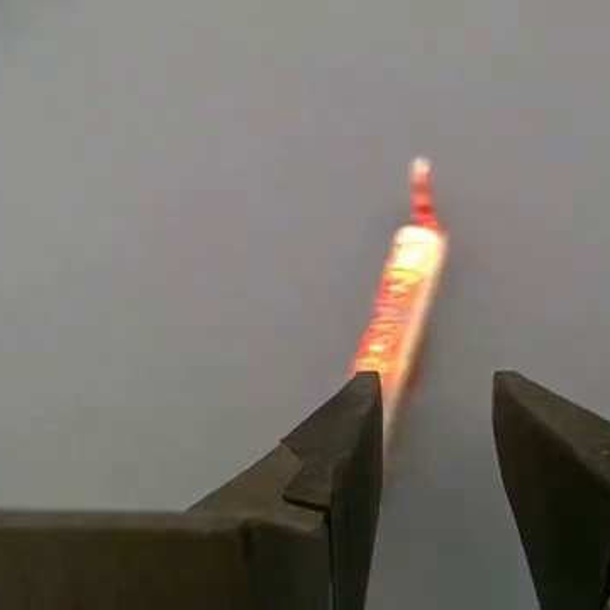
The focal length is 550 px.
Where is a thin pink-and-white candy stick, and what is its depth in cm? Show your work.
Position in the image: (402, 305)
Edges: (377, 290), (431, 306)
Size in pixels = sqrt((431 - 377)^2 + (306 - 290)^2) = 56 px
Physical size ≈ 1.4 cm
Distance = focal length * physical size / size in pixels = 550 * 1.4 / 56 = 13.8 cm
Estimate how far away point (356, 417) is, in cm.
8.2
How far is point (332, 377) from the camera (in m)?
0.133
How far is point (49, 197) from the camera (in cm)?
15.7
